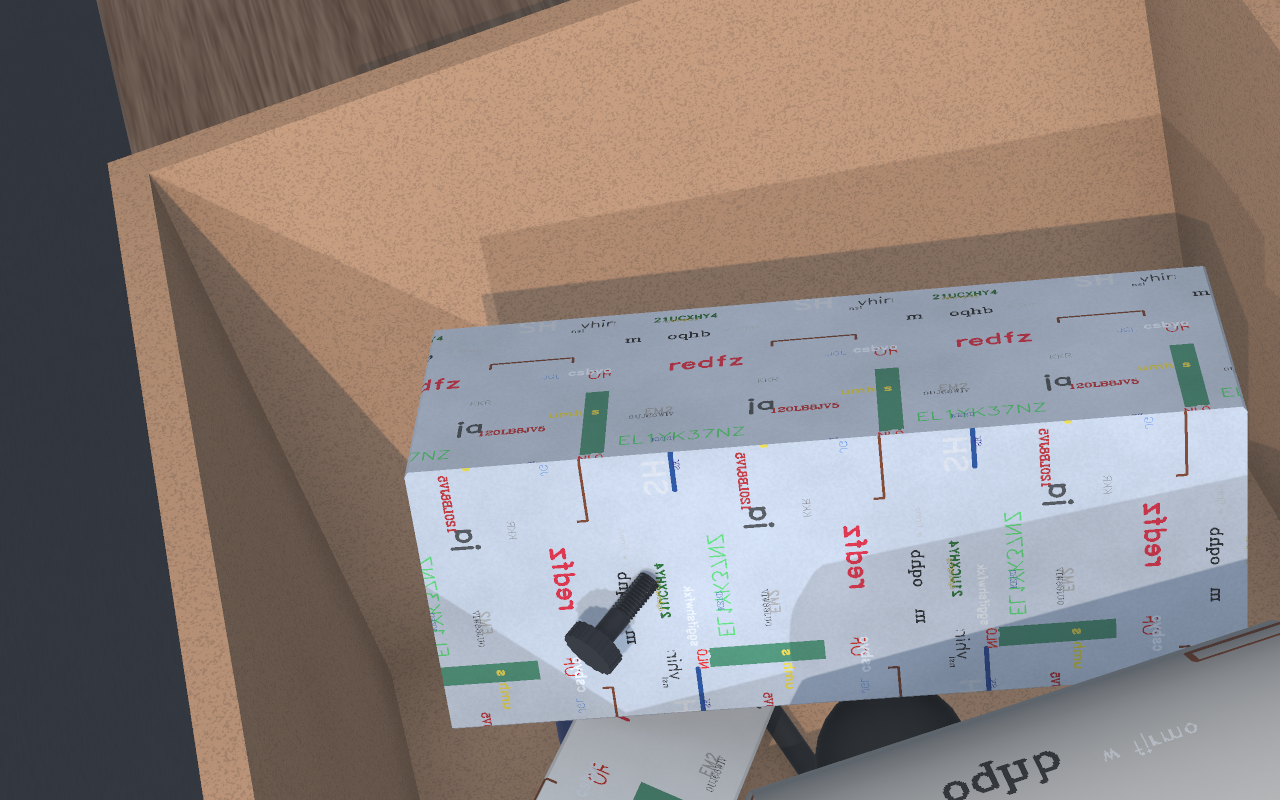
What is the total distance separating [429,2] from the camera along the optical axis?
3.801 ft

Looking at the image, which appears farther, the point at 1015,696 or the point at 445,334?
the point at 1015,696

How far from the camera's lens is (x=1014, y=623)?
0.68 m

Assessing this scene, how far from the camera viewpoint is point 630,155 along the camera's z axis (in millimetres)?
776

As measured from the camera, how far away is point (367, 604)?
867 millimetres

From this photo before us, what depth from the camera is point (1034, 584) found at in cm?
67.5

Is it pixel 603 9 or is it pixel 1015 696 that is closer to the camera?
pixel 603 9

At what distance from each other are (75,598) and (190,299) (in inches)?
55.27

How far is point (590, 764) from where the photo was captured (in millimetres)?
690

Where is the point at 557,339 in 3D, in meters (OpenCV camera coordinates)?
(-0.021, -0.016, 0.712)

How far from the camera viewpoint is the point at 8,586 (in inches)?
83.56

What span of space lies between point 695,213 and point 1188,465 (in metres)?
0.19

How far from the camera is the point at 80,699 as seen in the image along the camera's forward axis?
2.02 meters

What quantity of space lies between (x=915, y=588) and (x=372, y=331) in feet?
0.66

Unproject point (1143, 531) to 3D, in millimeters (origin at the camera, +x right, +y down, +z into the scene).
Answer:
(122, 32, 665)

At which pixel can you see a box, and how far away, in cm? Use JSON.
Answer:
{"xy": [832, 496], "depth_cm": 66.3}

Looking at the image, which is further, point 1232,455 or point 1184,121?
point 1184,121

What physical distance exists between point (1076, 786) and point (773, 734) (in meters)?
0.27
